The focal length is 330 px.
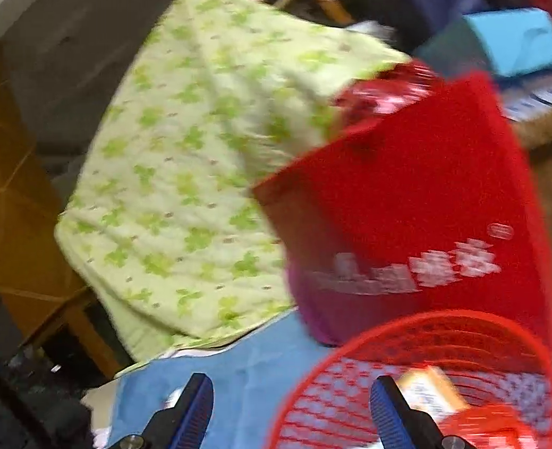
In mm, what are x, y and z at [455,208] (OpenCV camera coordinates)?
(154, -20, 255)

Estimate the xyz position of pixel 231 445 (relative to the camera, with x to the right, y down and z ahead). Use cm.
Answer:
(-7.8, 35.9, 44.7)

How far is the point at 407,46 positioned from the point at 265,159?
20.32 inches

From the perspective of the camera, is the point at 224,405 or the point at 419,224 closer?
the point at 419,224

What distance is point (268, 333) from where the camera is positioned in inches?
32.92

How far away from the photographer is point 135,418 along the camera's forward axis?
748 millimetres

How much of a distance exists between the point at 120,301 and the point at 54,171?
349.1 centimetres

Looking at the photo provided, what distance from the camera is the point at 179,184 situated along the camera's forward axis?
1229mm

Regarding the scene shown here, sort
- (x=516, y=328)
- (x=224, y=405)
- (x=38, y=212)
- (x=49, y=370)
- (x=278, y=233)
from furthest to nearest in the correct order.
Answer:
(x=38, y=212) → (x=49, y=370) → (x=224, y=405) → (x=278, y=233) → (x=516, y=328)

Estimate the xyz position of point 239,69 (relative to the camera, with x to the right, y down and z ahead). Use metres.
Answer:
(-0.116, -0.493, 0.946)

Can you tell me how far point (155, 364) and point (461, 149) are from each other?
965mm

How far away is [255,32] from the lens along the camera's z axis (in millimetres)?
951

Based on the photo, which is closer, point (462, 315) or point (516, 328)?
point (516, 328)

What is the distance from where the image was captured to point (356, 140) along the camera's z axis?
0.894ft

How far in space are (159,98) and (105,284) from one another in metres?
0.792

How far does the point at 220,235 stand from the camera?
1216 mm

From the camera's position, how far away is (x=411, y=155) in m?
0.256

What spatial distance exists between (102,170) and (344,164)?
1.291m

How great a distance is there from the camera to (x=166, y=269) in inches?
47.73

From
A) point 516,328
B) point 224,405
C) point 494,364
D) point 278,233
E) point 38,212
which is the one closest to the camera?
point 516,328

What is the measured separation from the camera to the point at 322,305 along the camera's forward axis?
1.578ft

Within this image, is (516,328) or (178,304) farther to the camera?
(178,304)

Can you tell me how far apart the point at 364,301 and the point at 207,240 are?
91.9cm
